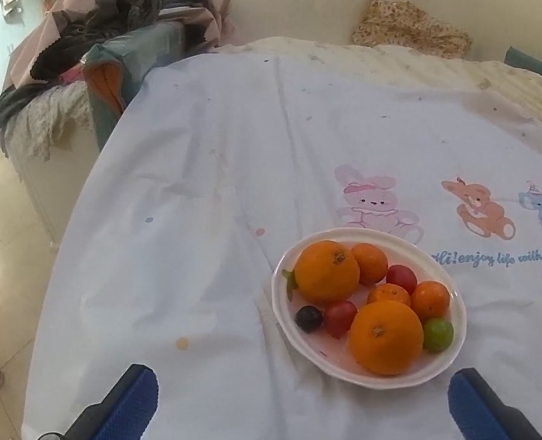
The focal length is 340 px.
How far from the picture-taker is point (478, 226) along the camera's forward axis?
42.1 cm

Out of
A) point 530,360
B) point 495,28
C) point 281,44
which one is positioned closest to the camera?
point 530,360

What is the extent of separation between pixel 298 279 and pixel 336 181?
217 millimetres

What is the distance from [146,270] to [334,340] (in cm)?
19.6

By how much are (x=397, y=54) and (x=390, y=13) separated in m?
0.474

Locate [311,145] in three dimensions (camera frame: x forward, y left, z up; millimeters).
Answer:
(547, -64, 123)

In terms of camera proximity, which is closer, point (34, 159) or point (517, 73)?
point (34, 159)

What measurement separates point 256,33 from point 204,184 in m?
1.298

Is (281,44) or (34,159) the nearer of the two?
(34,159)

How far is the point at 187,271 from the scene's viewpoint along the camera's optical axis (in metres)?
0.330

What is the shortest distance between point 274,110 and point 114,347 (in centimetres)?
49.2

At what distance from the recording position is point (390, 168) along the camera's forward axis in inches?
20.50

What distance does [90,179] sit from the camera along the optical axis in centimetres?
39.0

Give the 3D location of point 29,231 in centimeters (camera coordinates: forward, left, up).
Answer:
(120.6, 103.6, -0.6)

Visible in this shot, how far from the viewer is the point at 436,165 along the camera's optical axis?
535 millimetres

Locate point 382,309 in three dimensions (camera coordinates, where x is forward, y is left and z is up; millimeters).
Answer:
(261, -91, -71)

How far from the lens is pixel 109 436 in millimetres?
68

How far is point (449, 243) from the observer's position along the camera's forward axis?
39.4 centimetres

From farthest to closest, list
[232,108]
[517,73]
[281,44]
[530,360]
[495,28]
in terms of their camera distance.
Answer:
1. [495,28]
2. [517,73]
3. [281,44]
4. [232,108]
5. [530,360]

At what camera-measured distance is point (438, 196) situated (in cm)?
47.0

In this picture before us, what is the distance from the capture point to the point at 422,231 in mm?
415

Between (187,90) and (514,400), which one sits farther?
(187,90)

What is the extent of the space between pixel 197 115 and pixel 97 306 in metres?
0.366
